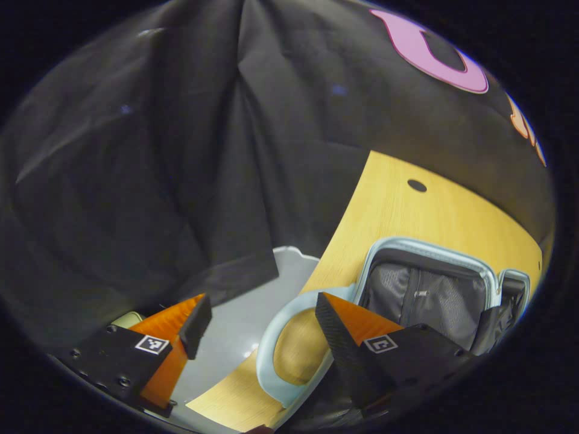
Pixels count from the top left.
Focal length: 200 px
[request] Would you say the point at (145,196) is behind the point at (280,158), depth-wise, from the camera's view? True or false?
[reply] False
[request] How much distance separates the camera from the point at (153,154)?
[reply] 32 centimetres
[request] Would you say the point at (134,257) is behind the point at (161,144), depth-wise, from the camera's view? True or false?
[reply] True
